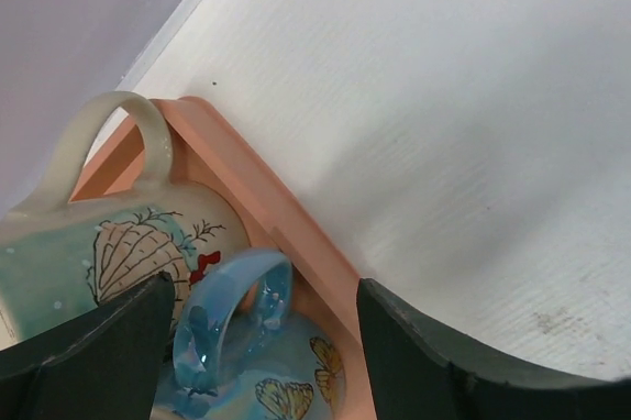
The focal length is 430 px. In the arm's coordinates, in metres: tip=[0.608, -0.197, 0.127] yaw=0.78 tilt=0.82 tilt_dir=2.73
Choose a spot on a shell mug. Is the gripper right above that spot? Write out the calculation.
Shell mug: pixel (11, 278)
Going straight down, the gripper lands at: (335, 246)
Gap right in the image ≈ -0.065 m
Gap up in the image ≈ 0.005 m (measured parallel to the ground, though from here the point appears below the landing spot)
Image right, in the arm's axes = (cos(yaw), sin(yaw)) = (cos(0.78), sin(0.78)) = (0.711, 0.703)
Image up, in the arm's axes = (-sin(yaw), cos(yaw)) = (-0.703, 0.711)
Move = gap right × image right + gap up × image up = -0.065 × (0.711, 0.703) + 0.005 × (-0.703, 0.711) = (-0.050, -0.042) m
New position = tip + move = (0.608, -0.197) + (-0.050, -0.042) = (0.558, -0.239) m
Length of the move = √((-0.050)² + (-0.042)²) = 0.065 m
Lined up (within 0.02 m)? 0.065 ≥ 0.02, so no
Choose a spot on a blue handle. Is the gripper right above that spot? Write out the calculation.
Blue handle: pixel (219, 293)
Going straight down, the gripper lands at: (335, 246)
Gap right in the image ≈ -0.020 m
Gap up in the image ≈ -0.006 m
Image right, in the arm's axes = (cos(yaw), sin(yaw)) = (cos(0.78), sin(0.78)) = (0.711, 0.703)
Image up, in the arm's axes = (-sin(yaw), cos(yaw)) = (-0.703, 0.711)
Move = gap right × image right + gap up × image up = -0.020 × (0.711, 0.703) + (-0.006) × (-0.703, 0.711) = (-0.010, -0.018) m
New position = tip + move = (0.608, -0.197) + (-0.010, -0.018) = (0.598, -0.215) m
Length of the move = √((-0.010)² + (-0.018)²) = 0.021 m
Lined up (within 0.02 m)? 0.021 ≥ 0.02, so no
